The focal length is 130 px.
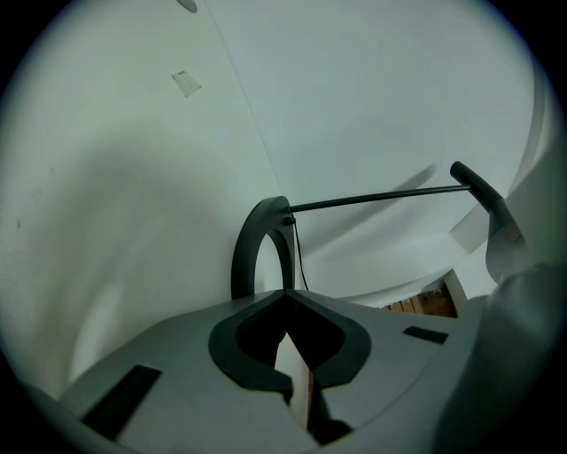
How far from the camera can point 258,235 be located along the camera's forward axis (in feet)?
0.39

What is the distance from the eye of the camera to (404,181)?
0.790 ft

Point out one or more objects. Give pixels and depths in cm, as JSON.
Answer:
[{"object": "thin rod", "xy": [381, 198], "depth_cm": 17.2}]

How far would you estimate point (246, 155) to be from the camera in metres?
0.15

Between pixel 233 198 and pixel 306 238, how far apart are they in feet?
1.02

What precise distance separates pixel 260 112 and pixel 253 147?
69 millimetres

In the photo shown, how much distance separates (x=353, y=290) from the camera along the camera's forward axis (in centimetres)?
37.3

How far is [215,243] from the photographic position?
86mm

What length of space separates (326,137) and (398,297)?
651mm

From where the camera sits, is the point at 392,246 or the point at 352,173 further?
the point at 392,246

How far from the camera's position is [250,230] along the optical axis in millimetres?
115

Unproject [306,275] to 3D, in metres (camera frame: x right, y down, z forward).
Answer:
(0.083, 0.180, 0.457)

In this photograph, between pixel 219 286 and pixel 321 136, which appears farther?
pixel 321 136

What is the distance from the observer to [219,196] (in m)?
0.10

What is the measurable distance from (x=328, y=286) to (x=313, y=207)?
12.95 inches

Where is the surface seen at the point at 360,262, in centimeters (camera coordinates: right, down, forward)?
(27.5, 13.5, 42.8)

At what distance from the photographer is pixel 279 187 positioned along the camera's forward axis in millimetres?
273

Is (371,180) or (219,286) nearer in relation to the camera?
(219,286)
